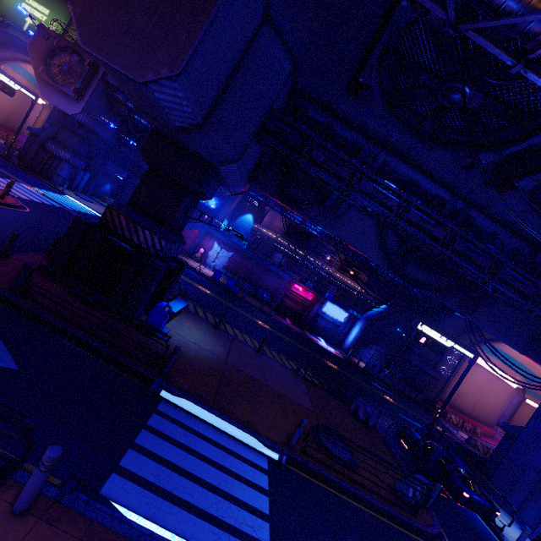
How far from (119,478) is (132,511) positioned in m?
0.75

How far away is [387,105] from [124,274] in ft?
38.6

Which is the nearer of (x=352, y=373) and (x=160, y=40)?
(x=160, y=40)

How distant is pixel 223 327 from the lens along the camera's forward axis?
58.3ft

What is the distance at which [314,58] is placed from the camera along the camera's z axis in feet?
34.1

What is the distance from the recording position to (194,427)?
804 cm

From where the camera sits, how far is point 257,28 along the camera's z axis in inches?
379

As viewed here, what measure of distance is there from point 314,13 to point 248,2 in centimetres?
213

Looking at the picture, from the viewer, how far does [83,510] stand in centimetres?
455

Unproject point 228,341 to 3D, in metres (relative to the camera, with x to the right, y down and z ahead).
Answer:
(-2.39, 4.04, 15.48)

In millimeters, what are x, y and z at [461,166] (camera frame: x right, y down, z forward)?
(6647, -3624, 9391)

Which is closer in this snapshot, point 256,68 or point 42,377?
point 42,377

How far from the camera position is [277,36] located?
33.7ft

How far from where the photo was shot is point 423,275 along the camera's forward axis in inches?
630

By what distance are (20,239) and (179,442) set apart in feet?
41.8

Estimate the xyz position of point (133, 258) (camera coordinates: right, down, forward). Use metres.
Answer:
(-5.65, -0.51, 11.20)

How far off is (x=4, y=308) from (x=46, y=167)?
2822 cm

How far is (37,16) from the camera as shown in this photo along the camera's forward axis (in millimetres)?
30391

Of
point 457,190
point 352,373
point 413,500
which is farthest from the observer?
point 352,373

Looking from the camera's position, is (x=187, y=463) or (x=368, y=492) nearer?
(x=187, y=463)

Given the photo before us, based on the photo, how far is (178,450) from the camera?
6.95 metres

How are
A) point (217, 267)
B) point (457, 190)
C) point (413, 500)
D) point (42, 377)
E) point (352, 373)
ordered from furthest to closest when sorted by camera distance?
point (217, 267), point (352, 373), point (457, 190), point (413, 500), point (42, 377)

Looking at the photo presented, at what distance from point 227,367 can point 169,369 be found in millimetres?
3321
